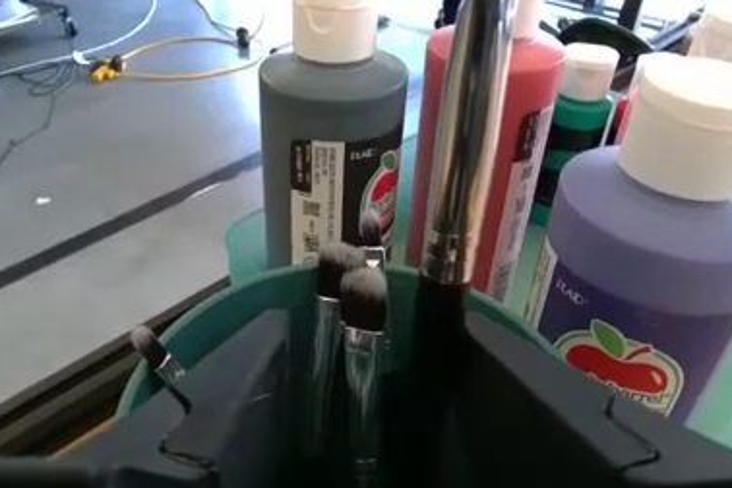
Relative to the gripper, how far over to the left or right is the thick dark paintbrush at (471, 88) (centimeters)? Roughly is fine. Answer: 1 centimeter to the right.
